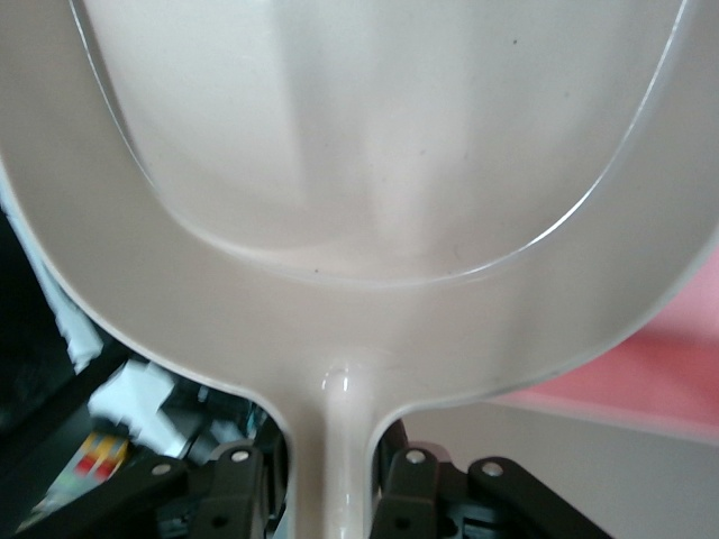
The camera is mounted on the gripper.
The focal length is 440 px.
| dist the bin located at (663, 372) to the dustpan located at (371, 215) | 370 millimeters |
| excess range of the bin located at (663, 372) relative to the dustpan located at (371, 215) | 218 millimeters |
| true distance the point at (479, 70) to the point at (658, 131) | 65 millimeters |
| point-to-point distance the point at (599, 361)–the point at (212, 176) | 398 millimeters |
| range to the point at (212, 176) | 183 millimeters |
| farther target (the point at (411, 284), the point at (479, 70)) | the point at (411, 284) |
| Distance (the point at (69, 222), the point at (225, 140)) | 65 millimeters |
